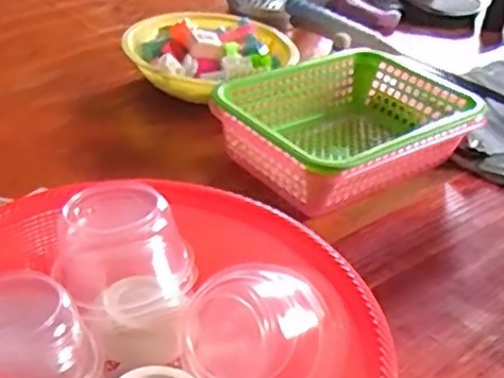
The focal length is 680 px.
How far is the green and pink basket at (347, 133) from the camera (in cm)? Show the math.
Edges: (239, 166), (454, 84)
Physical size ≈ 29.2 cm
Size in the image = √((454 - 239)² + (166 - 84)²) = 230 px
Depth = focal length · physical size / size in the image = 680 · 29.2 / 230 = 86.3 cm
